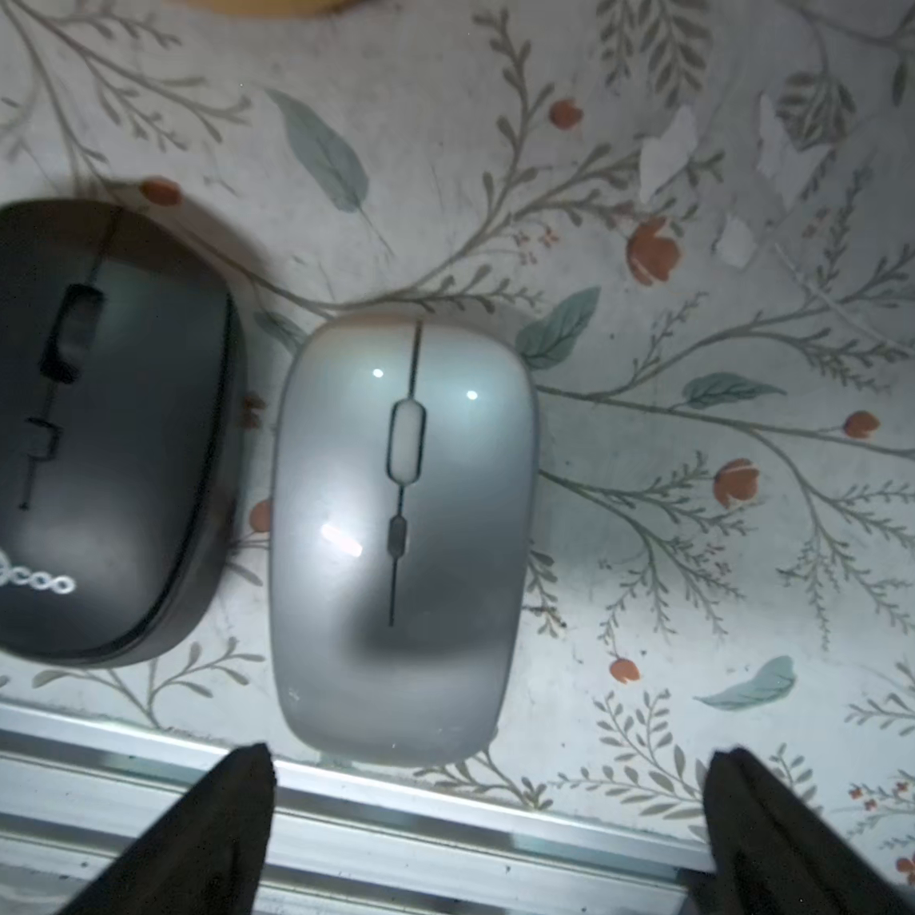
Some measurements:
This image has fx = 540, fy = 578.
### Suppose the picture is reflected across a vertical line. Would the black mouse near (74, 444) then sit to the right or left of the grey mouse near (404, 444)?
right

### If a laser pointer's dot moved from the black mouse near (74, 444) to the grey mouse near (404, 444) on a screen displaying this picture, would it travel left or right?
right

